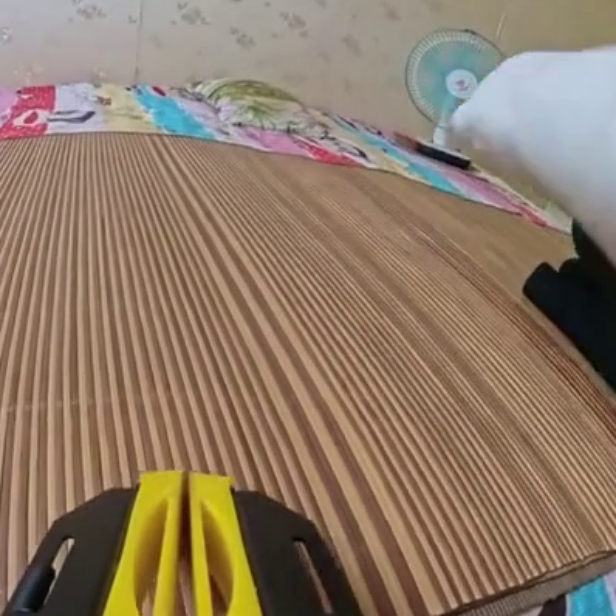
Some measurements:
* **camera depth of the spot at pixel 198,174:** 27.4 inches
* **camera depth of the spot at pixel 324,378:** 12.8 inches
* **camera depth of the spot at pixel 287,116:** 53.8 inches
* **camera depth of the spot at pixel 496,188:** 63.6 inches
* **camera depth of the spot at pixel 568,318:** 24.7 inches
